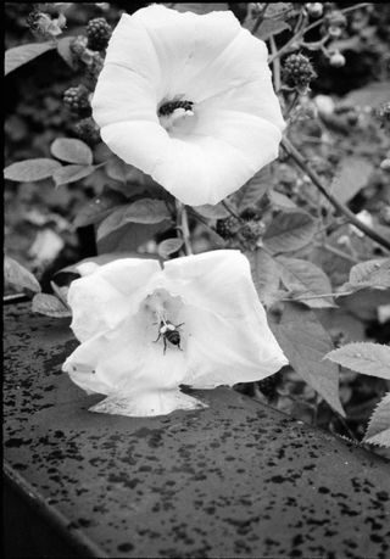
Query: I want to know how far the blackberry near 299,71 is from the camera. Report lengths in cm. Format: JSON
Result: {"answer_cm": 48.0}
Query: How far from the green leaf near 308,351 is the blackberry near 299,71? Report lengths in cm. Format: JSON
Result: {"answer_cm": 11.4}
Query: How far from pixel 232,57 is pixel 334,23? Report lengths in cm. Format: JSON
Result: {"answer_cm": 12.8}
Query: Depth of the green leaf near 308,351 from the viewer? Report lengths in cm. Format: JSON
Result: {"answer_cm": 44.3}
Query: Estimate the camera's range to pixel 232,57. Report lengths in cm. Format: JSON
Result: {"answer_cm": 42.3}
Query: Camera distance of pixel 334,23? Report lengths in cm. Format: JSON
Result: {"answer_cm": 53.6}
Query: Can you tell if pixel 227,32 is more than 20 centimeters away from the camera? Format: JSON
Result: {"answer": true}
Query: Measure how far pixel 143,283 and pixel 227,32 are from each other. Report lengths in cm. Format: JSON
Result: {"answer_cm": 9.3}
